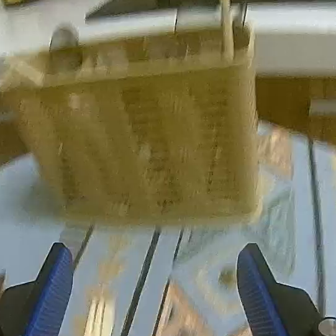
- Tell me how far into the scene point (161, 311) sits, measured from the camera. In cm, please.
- roughly 25.6 centimeters
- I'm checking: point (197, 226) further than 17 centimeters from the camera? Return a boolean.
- true
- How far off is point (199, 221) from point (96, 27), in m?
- roughly 0.282 meters
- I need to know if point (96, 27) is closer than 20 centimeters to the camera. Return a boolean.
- false
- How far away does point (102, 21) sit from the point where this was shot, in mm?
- roughly 465 millimeters
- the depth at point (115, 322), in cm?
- roughly 25.4 centimeters
